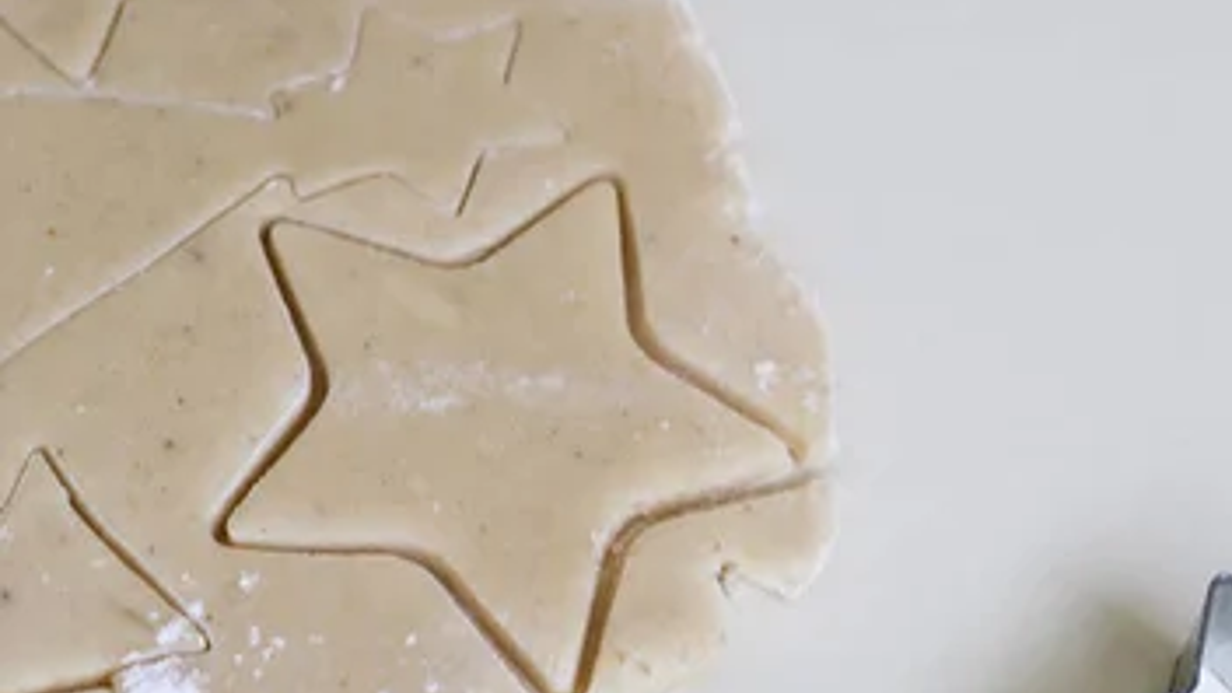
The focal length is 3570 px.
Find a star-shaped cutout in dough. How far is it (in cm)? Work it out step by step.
Pixel: (495, 421)
Edge pixels: (327, 372), (789, 470)
Size in pixels = √((789 - 327)² + (470 - 372)²) = 472 px
Real size ≈ 6.2 cm
Depth = focal length · real size / size in pixels = 3570 · 6.2 / 472 = 46.9 cm
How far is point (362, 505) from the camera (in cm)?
45.9
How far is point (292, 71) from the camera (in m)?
0.497
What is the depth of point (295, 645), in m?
0.448
